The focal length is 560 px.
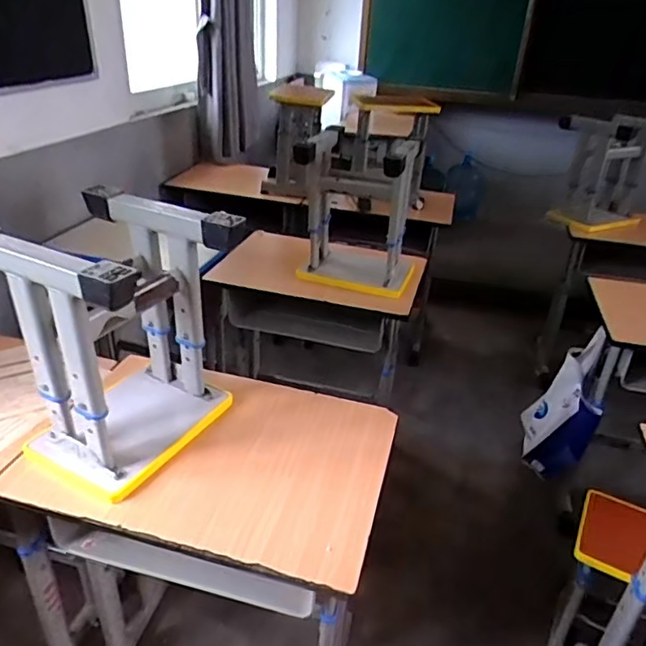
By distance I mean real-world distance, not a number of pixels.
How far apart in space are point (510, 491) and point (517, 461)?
0.537 ft

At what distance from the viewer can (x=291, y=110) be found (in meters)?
2.701

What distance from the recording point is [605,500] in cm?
136.1

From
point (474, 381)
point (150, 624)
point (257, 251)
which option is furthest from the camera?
point (474, 381)

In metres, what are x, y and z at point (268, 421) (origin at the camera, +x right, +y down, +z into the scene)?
(-0.107, 0.196, 1.110)

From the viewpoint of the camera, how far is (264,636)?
1.430 metres

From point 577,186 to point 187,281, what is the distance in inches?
75.66

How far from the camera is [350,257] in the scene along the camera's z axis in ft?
6.158

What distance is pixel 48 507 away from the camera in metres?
0.916

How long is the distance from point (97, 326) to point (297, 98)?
1933mm

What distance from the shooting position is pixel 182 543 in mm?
883

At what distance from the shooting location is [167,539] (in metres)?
0.886

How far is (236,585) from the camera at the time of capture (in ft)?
3.180

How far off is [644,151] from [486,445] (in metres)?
1.315

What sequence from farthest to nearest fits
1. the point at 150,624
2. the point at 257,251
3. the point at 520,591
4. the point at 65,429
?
1. the point at 257,251
2. the point at 520,591
3. the point at 150,624
4. the point at 65,429

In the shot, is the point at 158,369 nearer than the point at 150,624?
Yes

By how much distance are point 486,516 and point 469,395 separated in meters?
0.549

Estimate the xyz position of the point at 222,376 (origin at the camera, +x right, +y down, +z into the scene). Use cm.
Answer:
(-21.9, 11.6, 122.4)

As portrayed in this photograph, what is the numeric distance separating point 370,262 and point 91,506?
1.190 metres

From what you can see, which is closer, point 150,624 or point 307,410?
point 307,410

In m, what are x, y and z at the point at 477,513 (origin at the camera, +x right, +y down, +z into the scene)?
(0.508, 0.629, 1.847)

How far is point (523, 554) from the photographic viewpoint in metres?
1.731

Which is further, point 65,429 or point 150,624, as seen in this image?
point 150,624
